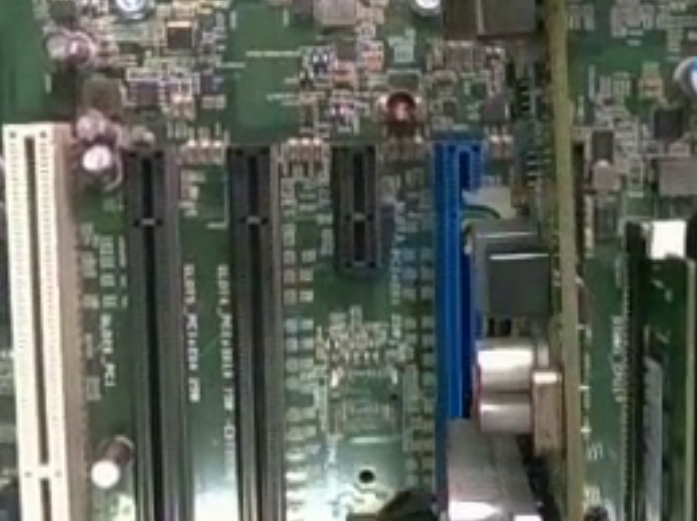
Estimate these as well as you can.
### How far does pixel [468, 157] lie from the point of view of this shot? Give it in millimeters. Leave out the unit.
210

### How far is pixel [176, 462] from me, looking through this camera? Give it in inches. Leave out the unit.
8.8

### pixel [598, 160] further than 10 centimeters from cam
yes

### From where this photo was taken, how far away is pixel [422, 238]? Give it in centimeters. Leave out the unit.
21.8

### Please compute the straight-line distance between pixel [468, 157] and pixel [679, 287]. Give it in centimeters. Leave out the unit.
4.8

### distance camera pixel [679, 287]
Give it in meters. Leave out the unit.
0.201

